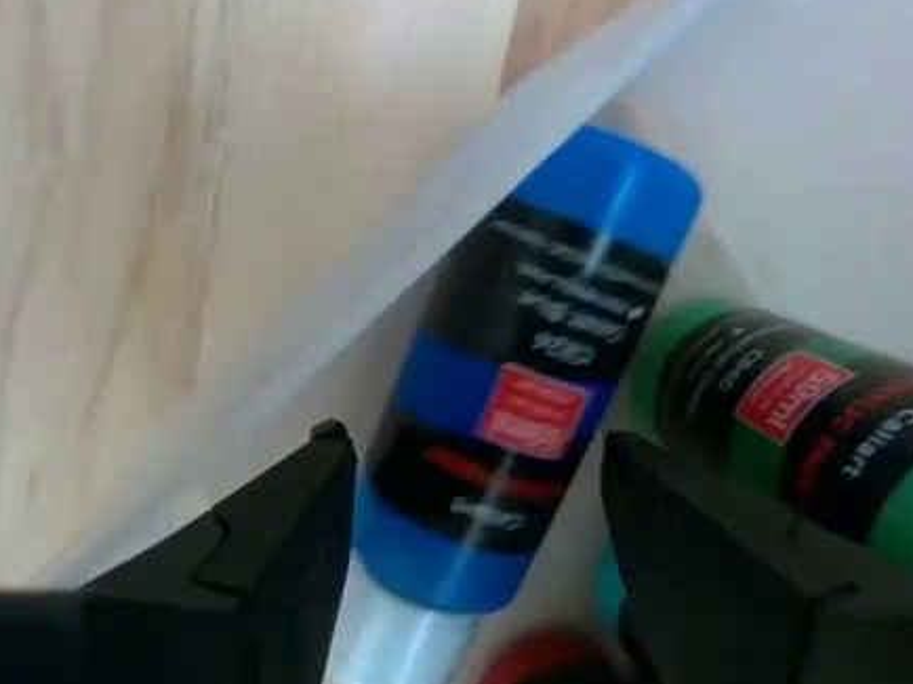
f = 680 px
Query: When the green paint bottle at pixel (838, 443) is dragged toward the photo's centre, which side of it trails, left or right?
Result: Right.
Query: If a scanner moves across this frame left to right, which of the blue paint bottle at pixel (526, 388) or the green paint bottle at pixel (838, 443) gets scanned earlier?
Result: The blue paint bottle.
